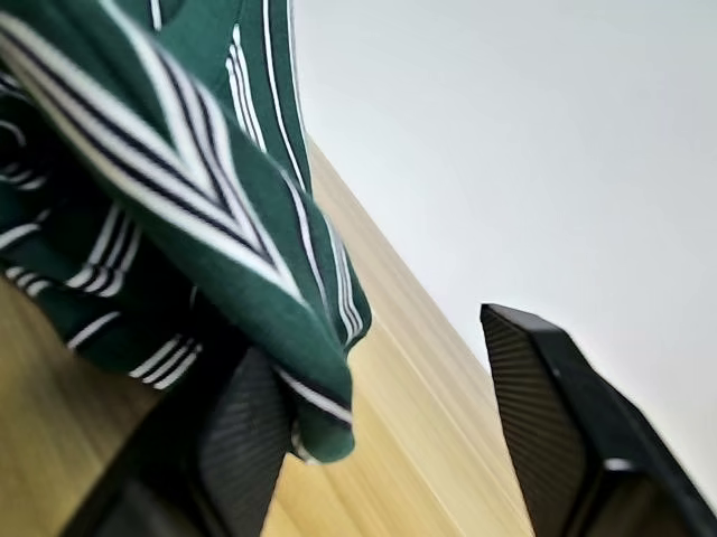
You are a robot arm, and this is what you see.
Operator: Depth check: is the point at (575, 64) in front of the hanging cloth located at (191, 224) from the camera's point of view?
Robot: nope
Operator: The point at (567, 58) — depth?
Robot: 19.6 inches
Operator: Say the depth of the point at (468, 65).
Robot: 20.7 inches
